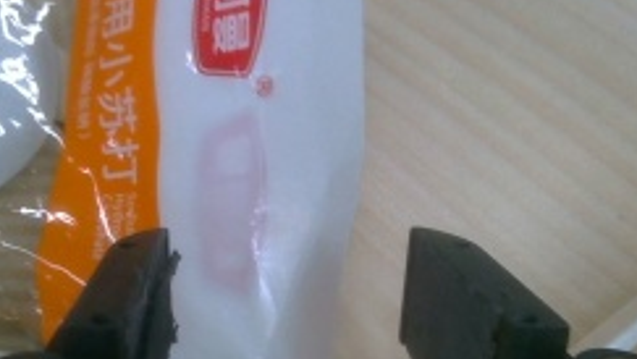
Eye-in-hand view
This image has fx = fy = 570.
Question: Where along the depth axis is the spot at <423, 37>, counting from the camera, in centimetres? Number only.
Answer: 19

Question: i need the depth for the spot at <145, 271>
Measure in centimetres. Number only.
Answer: 8

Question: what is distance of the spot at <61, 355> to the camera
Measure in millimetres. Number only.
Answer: 66

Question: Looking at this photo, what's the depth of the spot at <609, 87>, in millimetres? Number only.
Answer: 185

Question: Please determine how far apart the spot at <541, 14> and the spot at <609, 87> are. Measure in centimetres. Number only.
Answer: 3

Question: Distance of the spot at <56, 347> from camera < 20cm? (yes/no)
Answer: yes

